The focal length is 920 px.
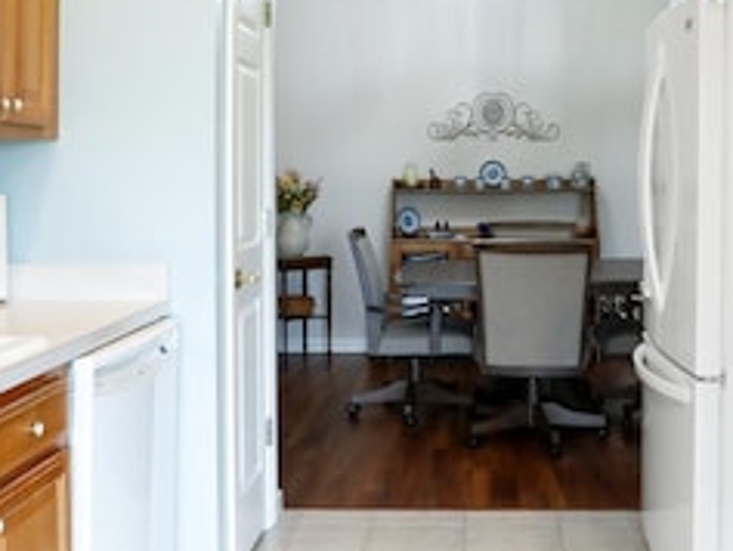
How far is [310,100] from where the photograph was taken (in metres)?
6.55

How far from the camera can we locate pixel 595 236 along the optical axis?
20.1 feet

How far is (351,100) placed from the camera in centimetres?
651

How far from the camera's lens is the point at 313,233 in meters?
6.59

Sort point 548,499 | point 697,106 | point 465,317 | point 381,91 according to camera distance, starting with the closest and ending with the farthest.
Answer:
point 697,106 < point 548,499 < point 465,317 < point 381,91

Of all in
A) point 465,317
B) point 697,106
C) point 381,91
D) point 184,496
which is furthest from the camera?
point 381,91

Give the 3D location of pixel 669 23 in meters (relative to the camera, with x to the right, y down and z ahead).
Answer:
(0.87, -0.72, 2.49)

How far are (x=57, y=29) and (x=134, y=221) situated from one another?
1.89 feet

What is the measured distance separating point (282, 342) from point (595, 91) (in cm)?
280

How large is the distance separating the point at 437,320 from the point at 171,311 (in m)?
1.95

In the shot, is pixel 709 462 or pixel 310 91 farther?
pixel 310 91

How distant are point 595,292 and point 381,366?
2.12 metres

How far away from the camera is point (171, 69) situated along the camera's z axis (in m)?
2.60

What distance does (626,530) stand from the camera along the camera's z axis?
10.7ft

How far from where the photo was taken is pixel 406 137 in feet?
21.2

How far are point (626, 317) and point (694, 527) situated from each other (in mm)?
2334

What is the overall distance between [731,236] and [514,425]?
2161mm

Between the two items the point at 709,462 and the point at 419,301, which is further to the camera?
the point at 419,301

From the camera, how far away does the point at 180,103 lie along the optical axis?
2.61m

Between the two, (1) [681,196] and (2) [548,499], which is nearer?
(1) [681,196]

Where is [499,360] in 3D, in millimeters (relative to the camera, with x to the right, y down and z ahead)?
(606, 366, 4090)

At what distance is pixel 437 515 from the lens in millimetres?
3438

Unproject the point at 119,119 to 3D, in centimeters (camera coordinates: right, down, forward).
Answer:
(-68, -45, 263)
